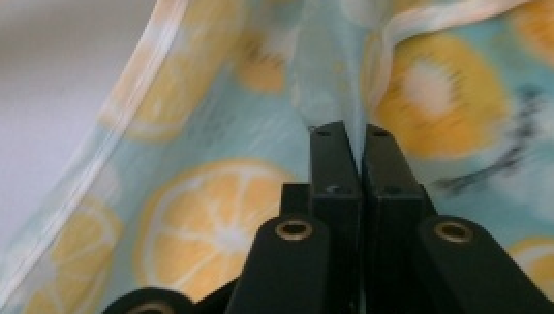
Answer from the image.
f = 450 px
Query: In this image, which is closer: pixel (280,155) or pixel (91,3)?
Result: pixel (280,155)
Query: Determine whether pixel (63,232) or pixel (375,224) is closer to the camera.
Result: pixel (375,224)
Query: What depth would a depth sensor at the camera report for pixel (160,257), in millimeters? Number only.
Result: 127
Query: Is pixel (532,83) nearer the camera than pixel (110,34), or is it the reverse?
Result: pixel (532,83)
Query: Find the real distance, not the image one, between pixel (280,155) and pixel (160,257). (Unit: millimeters) Number only.
Result: 44
